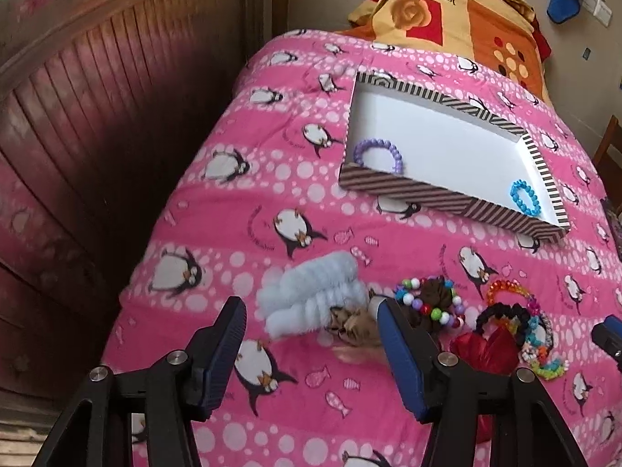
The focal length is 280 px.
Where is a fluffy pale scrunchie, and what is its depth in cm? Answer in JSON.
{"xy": [295, 304], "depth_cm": 18.9}
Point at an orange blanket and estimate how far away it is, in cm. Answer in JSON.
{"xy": [467, 25], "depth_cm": 46.7}
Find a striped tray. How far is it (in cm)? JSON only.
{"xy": [355, 176], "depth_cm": 27.7}
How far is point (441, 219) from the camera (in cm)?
28.8
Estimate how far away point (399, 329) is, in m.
0.093
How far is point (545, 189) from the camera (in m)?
0.320
